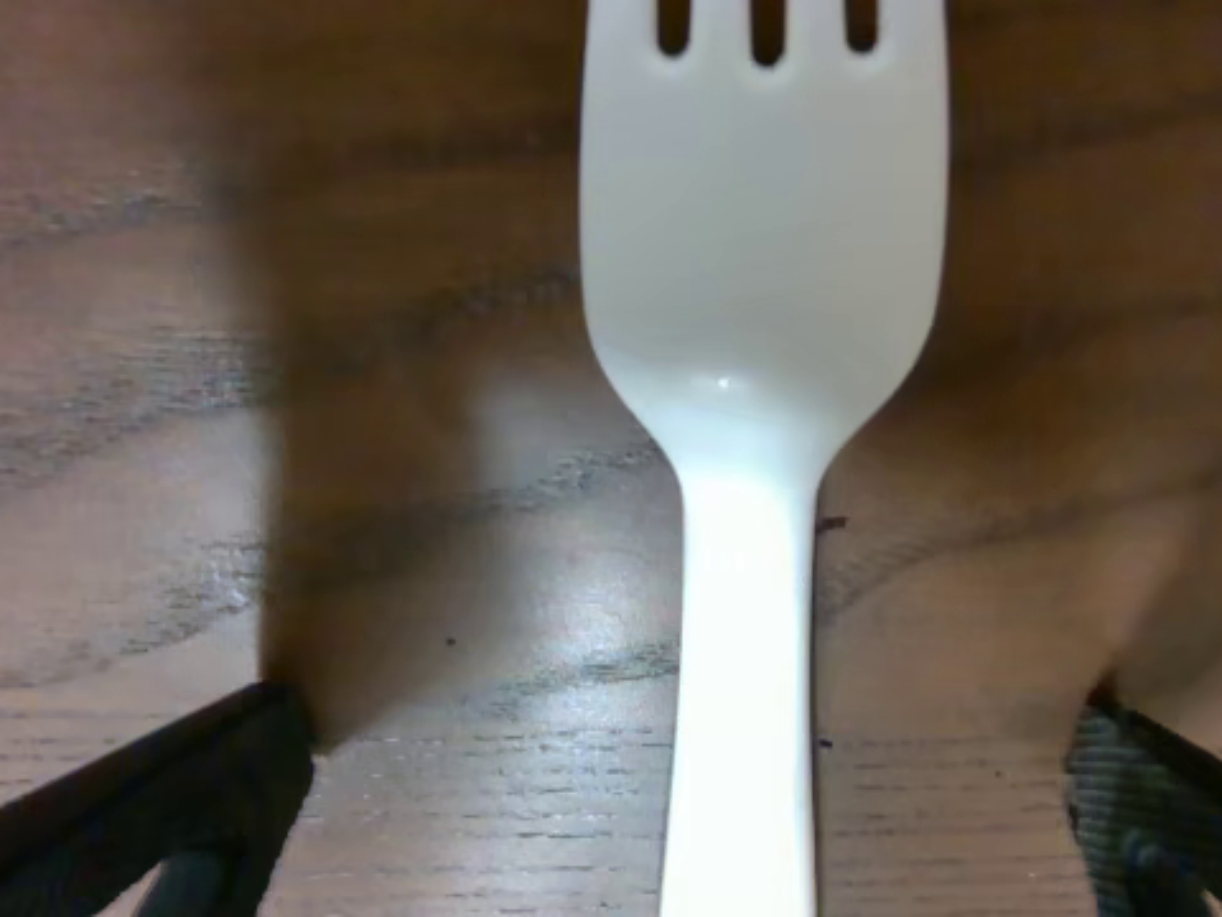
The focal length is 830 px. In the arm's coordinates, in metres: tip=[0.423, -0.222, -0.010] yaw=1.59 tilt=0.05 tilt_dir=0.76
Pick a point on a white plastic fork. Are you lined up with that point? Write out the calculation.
White plastic fork: pixel (759, 166)
Spot straight below the gripper: (680, 758)
Error right in the image ≈ 0.005 m
Error up in the image ≈ 0.066 m
Image right, in the arm's axes = (cos(yaw), sin(yaw)) = (cos(1.59), sin(1.59)) = (-0.019, 1.000)
Image up, in the arm's axes = (-sin(yaw), cos(yaw)) = (-1.000, -0.019)
Move = error right × image right + error up × image up = 0.005 × (-0.019, 1.000) + 0.066 × (-1.000, -0.019) = (-0.066, 0.004) m
Target = tip + move = (0.423, -0.222) + (-0.066, 0.004) = (0.357, -0.218) m
Length of the move = √((-0.066)² + 0.004²) = 0.066 m
Lined up (within 0.02 m)? 0.066 ≥ 0.02, so no
